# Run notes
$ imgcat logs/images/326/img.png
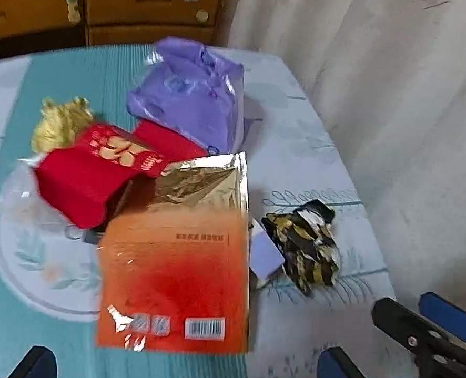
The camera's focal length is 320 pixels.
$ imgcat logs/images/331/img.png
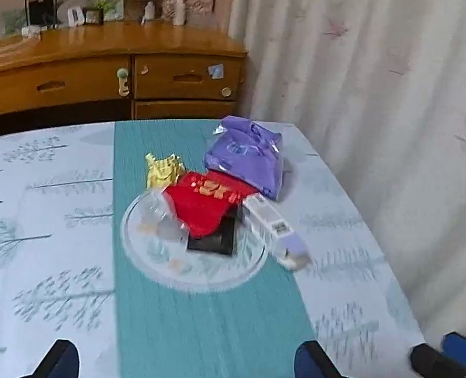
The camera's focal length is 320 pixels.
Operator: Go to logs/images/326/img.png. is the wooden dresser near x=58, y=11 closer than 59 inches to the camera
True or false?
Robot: true
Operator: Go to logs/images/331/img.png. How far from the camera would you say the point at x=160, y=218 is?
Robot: That's 17.6 inches.
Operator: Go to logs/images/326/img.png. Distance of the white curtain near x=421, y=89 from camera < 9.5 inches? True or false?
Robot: false
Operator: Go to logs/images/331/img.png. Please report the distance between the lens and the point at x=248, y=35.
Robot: The point at x=248, y=35 sits about 38.7 inches away.
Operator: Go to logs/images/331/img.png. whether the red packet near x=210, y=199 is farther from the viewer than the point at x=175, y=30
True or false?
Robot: false
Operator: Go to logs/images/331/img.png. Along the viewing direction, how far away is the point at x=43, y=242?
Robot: Close to 14.7 inches.
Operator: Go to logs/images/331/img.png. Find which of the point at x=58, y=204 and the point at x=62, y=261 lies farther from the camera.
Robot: That's the point at x=58, y=204.
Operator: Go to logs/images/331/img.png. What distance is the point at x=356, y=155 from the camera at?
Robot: The depth is 24.1 inches.
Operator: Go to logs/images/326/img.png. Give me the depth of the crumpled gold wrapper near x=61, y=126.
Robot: Maybe 10.7 inches.
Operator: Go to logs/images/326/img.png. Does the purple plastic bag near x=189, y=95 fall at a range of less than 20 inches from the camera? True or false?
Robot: true
